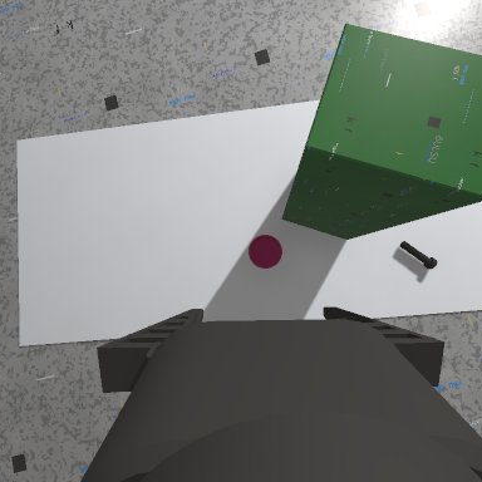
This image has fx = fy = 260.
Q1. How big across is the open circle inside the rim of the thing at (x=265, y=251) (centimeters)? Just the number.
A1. 3.3

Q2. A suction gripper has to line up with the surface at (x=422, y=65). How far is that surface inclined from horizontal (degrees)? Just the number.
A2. 0

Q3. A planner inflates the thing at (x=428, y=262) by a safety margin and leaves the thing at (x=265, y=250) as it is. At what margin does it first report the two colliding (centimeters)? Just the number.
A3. 12.8

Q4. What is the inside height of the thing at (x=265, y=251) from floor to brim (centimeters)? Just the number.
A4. 1.9

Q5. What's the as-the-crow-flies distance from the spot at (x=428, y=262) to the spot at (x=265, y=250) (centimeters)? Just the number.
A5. 17.3

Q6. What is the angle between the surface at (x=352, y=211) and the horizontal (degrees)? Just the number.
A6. 90

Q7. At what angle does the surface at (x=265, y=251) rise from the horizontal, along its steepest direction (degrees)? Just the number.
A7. 0

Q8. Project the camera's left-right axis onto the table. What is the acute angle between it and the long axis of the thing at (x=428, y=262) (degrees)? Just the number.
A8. 37

